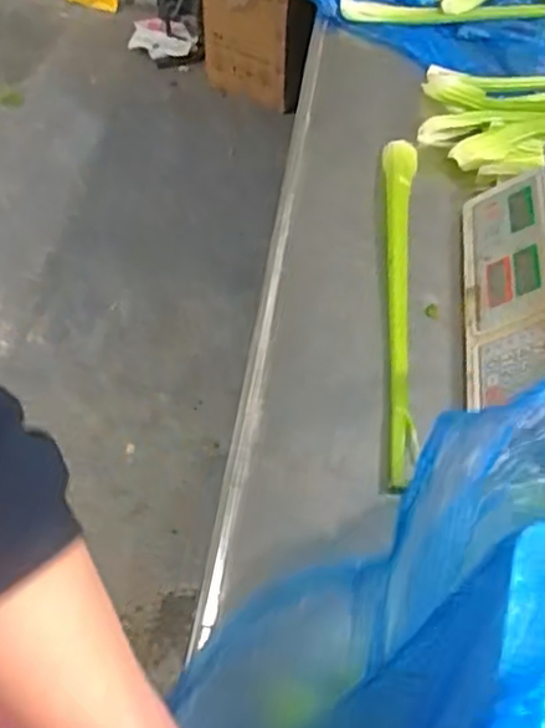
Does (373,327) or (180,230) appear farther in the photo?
(180,230)

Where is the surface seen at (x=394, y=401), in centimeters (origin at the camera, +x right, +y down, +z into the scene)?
(11.6, 3.4, 74.3)

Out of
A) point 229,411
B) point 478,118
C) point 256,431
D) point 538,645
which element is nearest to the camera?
point 538,645

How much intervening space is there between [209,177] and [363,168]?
1.00 meters

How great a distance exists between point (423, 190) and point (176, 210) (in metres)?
1.13

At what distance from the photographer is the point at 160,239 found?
1986 millimetres

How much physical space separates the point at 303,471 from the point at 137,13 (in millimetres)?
2126

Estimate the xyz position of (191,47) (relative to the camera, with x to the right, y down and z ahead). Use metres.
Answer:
(-0.238, -0.944, 2.330)

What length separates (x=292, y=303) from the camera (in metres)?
0.86

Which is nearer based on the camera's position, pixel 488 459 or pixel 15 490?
pixel 15 490

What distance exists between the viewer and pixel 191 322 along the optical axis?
72.95 inches

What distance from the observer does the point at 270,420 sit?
2.527 feet

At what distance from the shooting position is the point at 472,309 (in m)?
0.79

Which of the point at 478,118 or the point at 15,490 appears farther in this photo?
the point at 478,118

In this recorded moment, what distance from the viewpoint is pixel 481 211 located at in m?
0.85

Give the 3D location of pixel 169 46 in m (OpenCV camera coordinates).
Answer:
(-0.308, -0.961, 2.368)

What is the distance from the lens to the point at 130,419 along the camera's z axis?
180.0 centimetres

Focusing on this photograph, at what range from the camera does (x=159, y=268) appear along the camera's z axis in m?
1.98

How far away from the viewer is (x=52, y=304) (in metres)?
2.08

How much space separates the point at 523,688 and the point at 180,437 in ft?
4.73

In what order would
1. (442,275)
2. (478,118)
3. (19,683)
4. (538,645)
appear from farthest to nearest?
(478,118) > (442,275) > (19,683) > (538,645)

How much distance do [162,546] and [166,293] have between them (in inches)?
25.28

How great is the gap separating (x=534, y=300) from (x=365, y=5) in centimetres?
59.3
